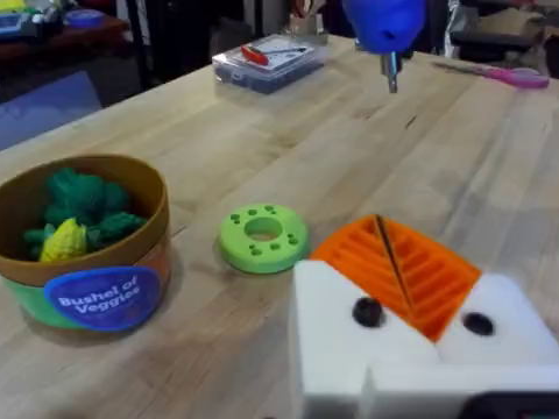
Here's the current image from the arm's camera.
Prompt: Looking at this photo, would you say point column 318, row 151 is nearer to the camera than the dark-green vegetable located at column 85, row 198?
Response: No

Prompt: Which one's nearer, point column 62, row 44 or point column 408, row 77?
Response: point column 408, row 77

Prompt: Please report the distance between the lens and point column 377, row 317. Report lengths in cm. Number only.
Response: 10.9

